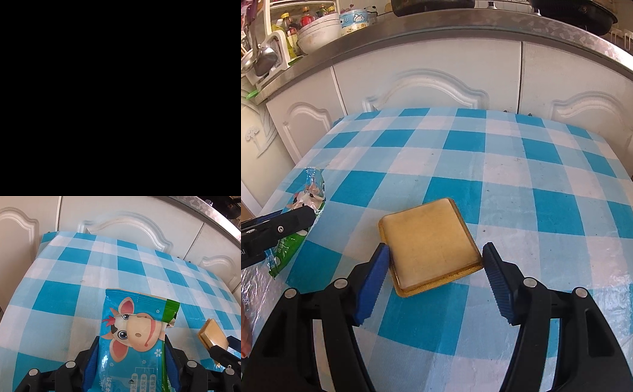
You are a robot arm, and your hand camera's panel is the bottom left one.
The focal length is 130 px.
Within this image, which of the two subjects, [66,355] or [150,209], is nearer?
[66,355]

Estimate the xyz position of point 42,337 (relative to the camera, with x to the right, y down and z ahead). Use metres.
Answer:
(-0.083, 0.044, 0.119)

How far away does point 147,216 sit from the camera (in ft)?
1.028

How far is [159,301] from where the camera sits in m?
0.127

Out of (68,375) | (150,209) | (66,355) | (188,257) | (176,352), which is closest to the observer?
(68,375)

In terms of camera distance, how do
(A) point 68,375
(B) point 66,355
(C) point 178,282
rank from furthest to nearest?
(C) point 178,282 → (B) point 66,355 → (A) point 68,375

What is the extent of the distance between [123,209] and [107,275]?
20.6 centimetres

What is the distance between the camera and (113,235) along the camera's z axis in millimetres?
350

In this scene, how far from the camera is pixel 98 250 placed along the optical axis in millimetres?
278

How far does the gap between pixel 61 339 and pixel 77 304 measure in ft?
0.170

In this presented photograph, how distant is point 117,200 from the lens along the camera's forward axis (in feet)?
0.915

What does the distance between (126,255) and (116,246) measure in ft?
0.148

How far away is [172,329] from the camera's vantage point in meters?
0.176

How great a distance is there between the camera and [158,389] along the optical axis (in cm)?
7.9

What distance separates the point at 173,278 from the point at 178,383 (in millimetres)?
256

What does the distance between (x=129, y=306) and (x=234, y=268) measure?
0.592 m

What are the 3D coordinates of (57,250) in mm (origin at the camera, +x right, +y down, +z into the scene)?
(-128, -89, 239)

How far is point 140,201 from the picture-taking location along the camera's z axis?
28.3 centimetres

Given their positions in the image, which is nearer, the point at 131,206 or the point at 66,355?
the point at 66,355

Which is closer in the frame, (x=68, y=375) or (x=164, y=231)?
(x=68, y=375)

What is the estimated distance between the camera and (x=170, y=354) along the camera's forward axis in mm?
86

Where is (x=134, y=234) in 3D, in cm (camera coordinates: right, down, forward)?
(3.8, -16.9, 35.0)

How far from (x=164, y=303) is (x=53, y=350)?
0.122 meters
